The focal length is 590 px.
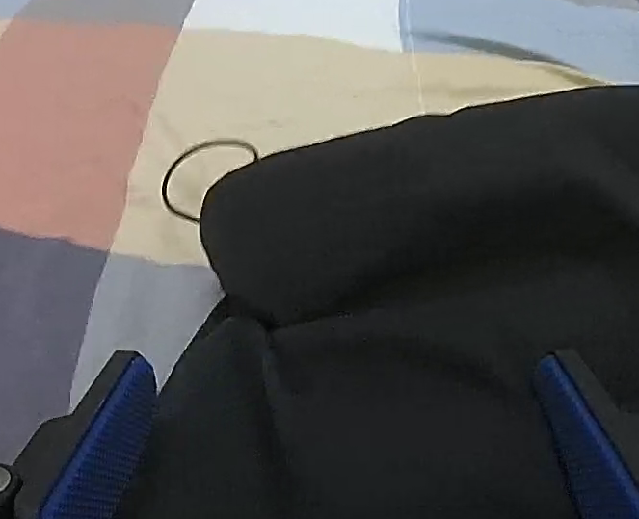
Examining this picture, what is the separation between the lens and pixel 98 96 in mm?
409

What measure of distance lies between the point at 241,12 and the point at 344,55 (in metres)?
0.116

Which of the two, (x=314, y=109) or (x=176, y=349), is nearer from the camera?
(x=176, y=349)

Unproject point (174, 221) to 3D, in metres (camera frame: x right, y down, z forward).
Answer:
(-0.083, -0.021, 0.333)

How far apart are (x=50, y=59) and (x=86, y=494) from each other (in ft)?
1.506

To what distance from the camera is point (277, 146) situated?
376 millimetres

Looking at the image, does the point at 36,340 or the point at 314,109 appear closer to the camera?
the point at 36,340

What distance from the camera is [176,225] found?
33.1 cm

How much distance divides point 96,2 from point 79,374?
0.402 meters

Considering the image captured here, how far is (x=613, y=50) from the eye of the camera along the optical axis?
466 millimetres

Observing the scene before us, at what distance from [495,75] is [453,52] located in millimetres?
45

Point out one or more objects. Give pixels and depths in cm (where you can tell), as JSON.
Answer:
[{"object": "checked bedspread", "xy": [46, 104], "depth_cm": 40.3}, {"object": "large black garment", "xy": [596, 277]}]

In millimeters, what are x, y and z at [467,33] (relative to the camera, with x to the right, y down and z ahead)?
(128, -194, 475)

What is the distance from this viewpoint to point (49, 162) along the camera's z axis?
0.362m

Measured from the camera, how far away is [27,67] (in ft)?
1.438

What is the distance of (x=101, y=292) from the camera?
0.298 metres

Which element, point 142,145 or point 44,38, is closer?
point 142,145

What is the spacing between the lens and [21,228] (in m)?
0.320
